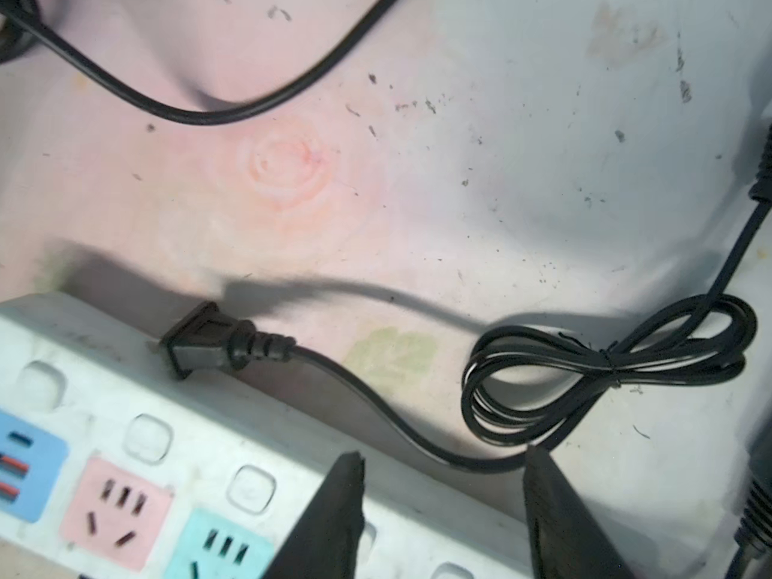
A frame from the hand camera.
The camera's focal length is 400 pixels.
> After a quarter turn to the left, which edge would the power strip be closer to, the bottom or top?
bottom
> After mirroring the image top-to-bottom, which would appear higher, the power strip or the black plug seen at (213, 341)?
the power strip
